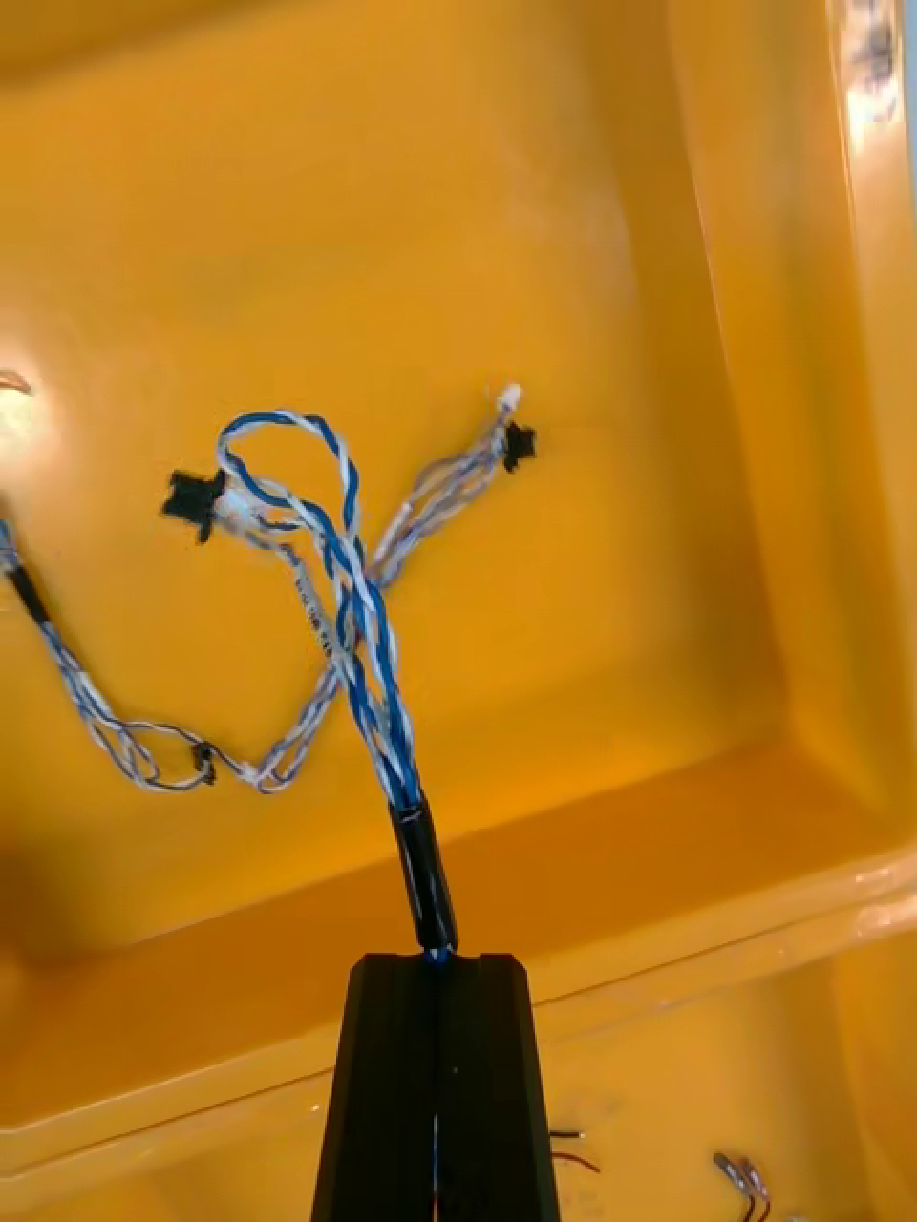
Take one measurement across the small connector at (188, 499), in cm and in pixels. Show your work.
True size: about 1.4 cm
Edges: (171, 495), (215, 507)
Apparent size = sqrt((215 - 171)^2 + (507 - 495)^2) = 46 px
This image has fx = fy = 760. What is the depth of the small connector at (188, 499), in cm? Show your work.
Depth = focal length * true size / apparent size = 760 * 1.4 / 46 = 23.1 cm
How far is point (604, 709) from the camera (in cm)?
26.9
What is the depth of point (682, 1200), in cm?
34.3
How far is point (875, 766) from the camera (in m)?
0.234
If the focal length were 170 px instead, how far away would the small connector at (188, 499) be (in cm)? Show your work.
Depth = focal length * true size / apparent size = 170 * 1.4 / 46 = 5.2 cm
